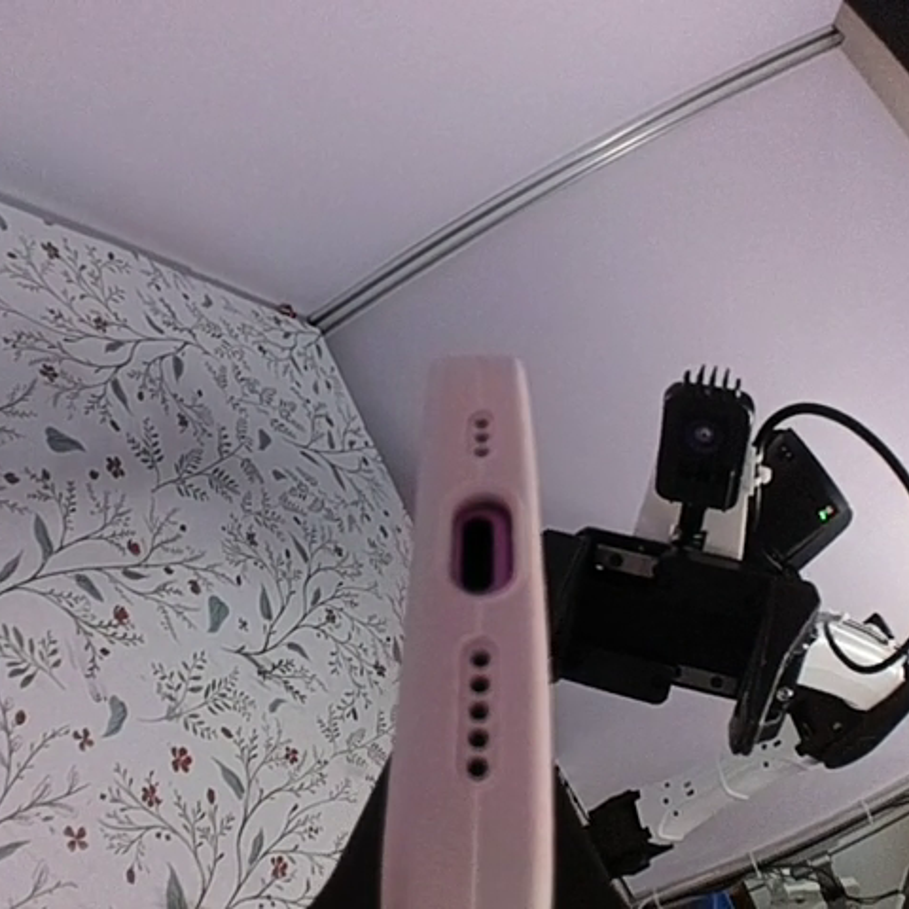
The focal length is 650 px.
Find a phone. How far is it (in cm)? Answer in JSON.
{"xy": [468, 828], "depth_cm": 4.6}
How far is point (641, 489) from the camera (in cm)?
83.1
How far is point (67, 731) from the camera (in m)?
0.265
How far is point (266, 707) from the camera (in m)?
0.417
